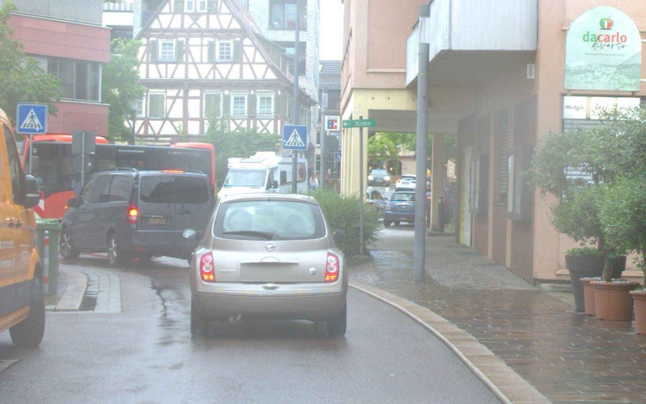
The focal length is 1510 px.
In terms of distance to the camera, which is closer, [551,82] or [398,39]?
[551,82]

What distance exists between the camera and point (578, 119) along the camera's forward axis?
65.5ft

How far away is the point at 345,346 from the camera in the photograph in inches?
598

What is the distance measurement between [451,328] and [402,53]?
1666cm

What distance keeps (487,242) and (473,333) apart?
55.2 ft

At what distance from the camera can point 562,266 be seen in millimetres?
23433

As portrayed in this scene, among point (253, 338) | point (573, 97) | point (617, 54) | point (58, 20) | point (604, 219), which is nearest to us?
point (253, 338)

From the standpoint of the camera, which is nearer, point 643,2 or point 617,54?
point 617,54

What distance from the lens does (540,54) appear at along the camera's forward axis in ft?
80.1

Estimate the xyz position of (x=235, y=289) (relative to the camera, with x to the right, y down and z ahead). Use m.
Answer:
(-0.88, 0.86, 15.10)

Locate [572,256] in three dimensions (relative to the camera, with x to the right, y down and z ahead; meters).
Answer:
(3.87, 0.85, 23.45)

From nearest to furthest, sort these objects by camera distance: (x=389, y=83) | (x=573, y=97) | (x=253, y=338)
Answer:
(x=253, y=338) → (x=573, y=97) → (x=389, y=83)

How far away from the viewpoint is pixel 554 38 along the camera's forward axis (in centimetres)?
2349

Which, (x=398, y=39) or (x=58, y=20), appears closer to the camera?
(x=398, y=39)

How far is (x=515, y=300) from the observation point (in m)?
21.5

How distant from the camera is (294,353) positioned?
47.7 feet

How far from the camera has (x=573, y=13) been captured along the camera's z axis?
23411mm

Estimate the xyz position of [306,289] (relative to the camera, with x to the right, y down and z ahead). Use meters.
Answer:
(-0.17, 0.88, 15.19)

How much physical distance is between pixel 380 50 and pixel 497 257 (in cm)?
544

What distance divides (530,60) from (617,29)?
5.72 metres

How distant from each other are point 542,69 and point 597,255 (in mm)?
5183

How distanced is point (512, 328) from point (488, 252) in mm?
15579

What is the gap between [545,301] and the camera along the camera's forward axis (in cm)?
2145
